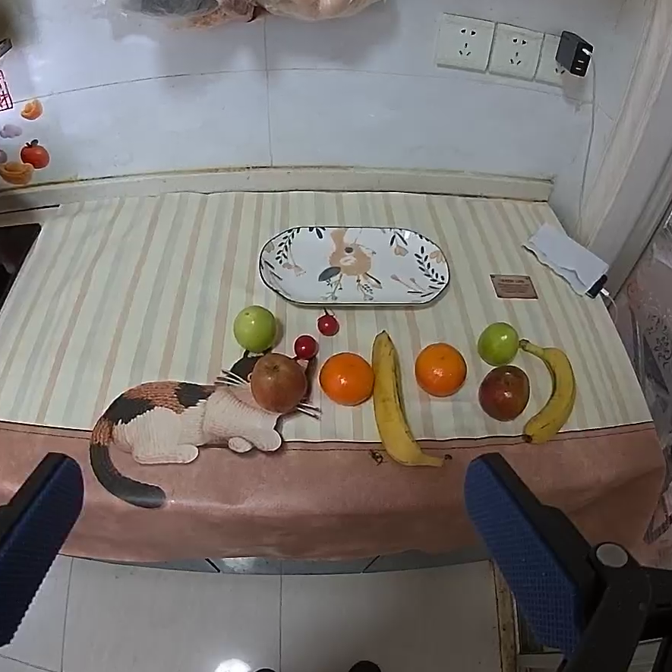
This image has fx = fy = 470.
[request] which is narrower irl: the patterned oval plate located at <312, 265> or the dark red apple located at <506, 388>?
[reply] The dark red apple
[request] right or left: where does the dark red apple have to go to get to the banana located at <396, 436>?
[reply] Left
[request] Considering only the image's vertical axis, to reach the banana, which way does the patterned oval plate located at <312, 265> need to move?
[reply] Down
